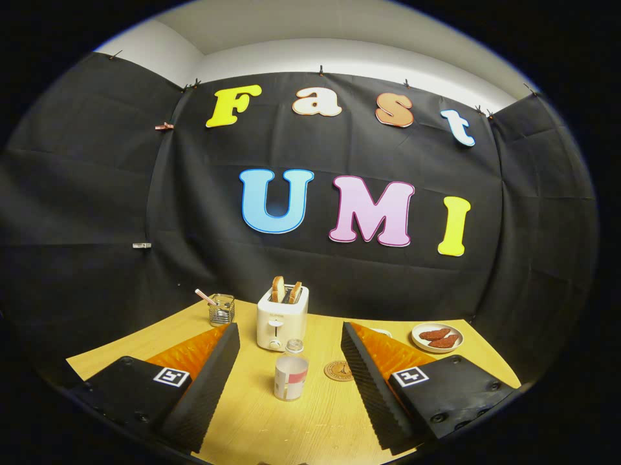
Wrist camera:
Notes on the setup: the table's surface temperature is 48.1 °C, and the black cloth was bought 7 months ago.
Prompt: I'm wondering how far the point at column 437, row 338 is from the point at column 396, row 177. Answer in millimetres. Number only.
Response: 743

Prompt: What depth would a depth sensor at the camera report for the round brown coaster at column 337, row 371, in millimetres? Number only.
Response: 405

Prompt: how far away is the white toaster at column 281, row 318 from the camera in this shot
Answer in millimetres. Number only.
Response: 470

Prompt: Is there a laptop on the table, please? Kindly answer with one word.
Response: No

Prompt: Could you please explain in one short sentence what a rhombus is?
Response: A rhombus is a four-sided flat shape whose sides are all equal in length.

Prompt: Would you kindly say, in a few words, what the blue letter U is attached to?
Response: The black cloth backdrop

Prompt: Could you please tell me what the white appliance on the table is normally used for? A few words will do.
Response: Toasting bread

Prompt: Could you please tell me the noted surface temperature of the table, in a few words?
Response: 48.1 °C

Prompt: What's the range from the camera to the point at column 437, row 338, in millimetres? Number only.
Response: 531

